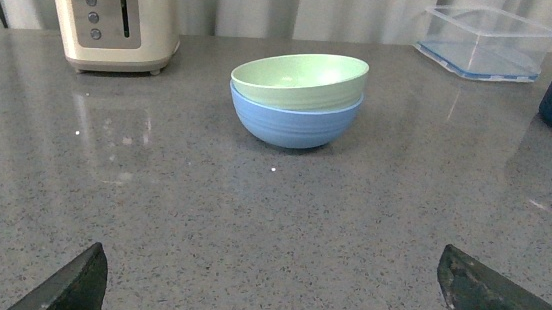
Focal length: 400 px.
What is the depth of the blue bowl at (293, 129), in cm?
38.2
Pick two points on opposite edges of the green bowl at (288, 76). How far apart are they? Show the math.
True size: about 12.1 cm
Edge pixels: (233, 82), (364, 82)
Apparent size = 364 - 233 = 131 px
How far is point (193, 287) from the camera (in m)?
0.255
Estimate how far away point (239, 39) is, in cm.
77.9
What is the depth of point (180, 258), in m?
0.276
